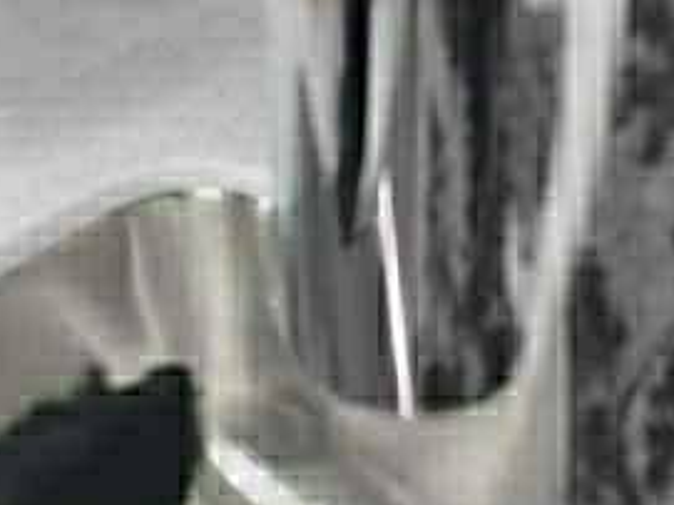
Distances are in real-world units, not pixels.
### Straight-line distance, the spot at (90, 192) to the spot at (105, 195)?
0.4 centimetres

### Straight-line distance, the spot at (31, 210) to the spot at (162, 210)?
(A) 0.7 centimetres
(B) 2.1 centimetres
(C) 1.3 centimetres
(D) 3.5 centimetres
D

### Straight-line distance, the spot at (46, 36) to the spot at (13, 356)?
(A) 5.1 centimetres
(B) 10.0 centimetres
B

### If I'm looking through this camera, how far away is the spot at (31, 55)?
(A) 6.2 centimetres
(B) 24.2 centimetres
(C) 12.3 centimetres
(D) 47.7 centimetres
D

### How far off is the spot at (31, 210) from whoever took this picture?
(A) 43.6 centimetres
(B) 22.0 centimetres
A

